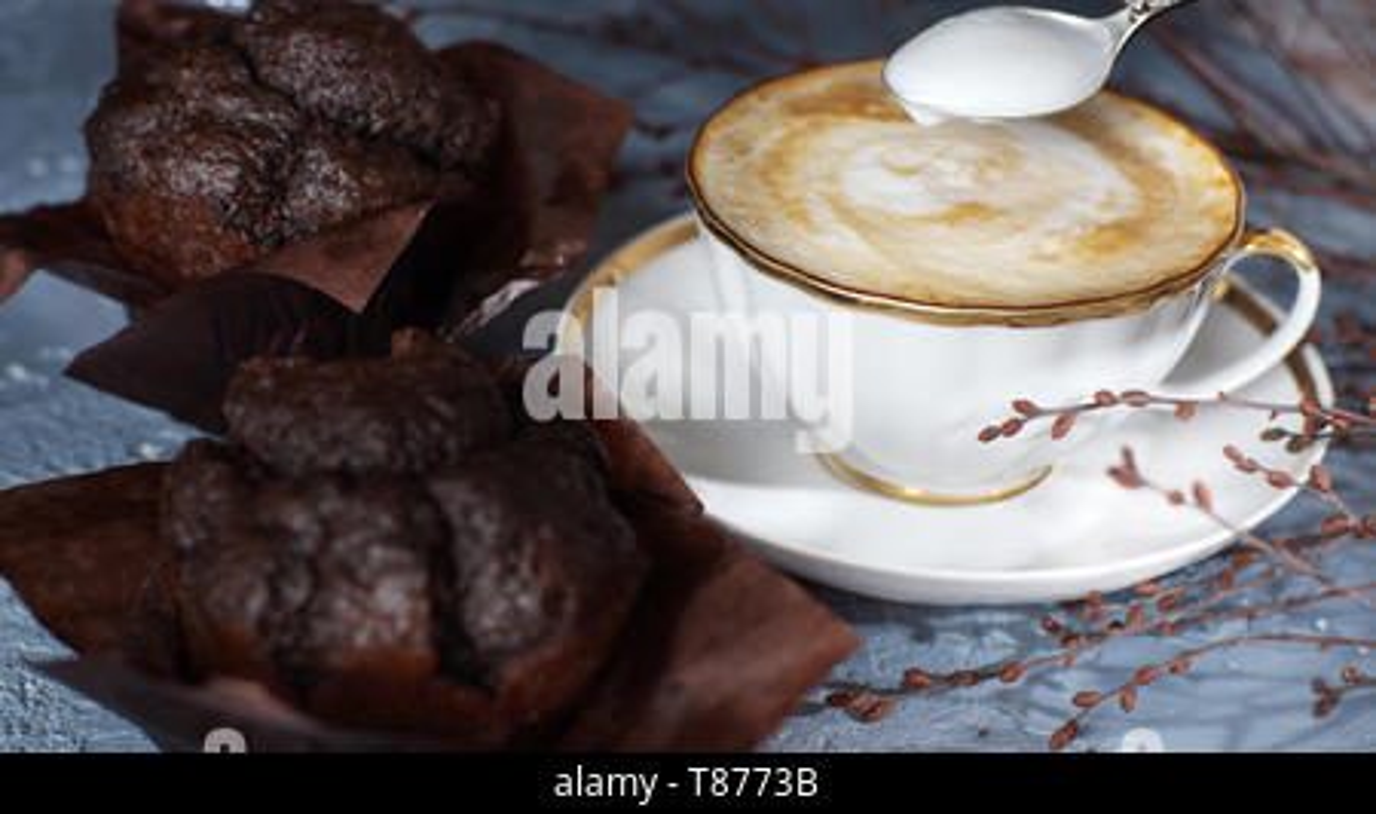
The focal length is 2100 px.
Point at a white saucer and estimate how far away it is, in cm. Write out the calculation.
Location: (973, 537)
Edge pixels: (564, 347), (1279, 506)
Apparent size = √((1279 − 564)² + (506 − 347)²) = 732 px
Real size ≈ 14.1 cm
Distance = focal length × real size ÷ apparent size = 2100 × 14.1 ÷ 732 = 40.5 cm
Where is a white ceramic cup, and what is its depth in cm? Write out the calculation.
Location: (989, 362)
Edge pixels: (762, 374), (1301, 338)
Apparent size = √((1301 − 762)² + (374 − 338)²) = 540 px
Real size ≈ 9.9 cm
Distance = focal length × real size ÷ apparent size = 2100 × 9.9 ÷ 540 = 38.5 cm
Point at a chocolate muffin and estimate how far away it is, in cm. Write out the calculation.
Location: (402, 549)
Edge pixels: (163, 494), (634, 598)
Apparent size = √((634 − 163)² + (598 − 494)²) = 482 px
Real size ≈ 7.6 cm
Distance = focal length × real size ÷ apparent size = 2100 × 7.6 ÷ 482 = 33.1 cm
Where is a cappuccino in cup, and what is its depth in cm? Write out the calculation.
Location: (976, 264)
Edge pixels: (701, 215), (1313, 313)
Apparent size = √((1313 − 701)² + (313 − 215)²) = 620 px
Real size ≈ 11.6 cm
Distance = focal length × real size ÷ apparent size = 2100 × 11.6 ÷ 620 = 39.3 cm
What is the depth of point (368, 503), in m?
0.329
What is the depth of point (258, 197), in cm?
41.1
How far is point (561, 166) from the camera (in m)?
0.452
